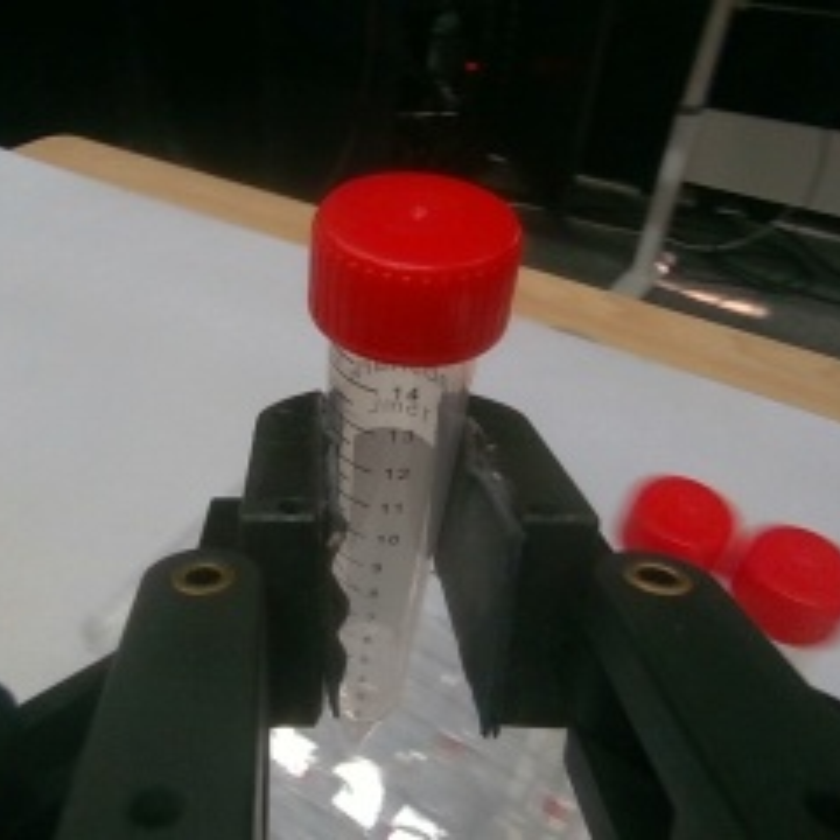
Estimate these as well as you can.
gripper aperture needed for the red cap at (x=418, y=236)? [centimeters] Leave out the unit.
1.8
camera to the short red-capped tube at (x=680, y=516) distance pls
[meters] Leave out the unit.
0.147
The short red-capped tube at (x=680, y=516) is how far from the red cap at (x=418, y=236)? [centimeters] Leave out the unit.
10.9
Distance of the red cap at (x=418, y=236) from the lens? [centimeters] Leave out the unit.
6.4
